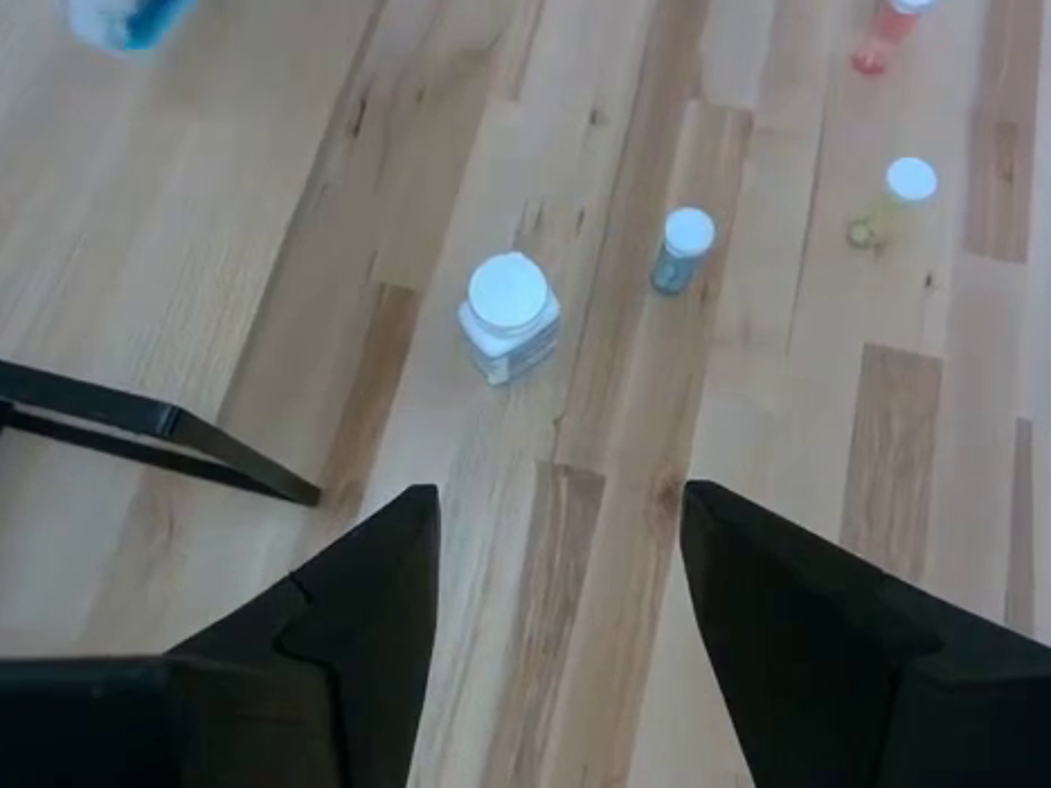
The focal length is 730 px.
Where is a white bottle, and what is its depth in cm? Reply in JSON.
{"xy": [509, 314], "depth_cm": 35.9}
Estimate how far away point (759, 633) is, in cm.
8.1
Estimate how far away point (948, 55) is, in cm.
49.1
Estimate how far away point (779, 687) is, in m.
0.077
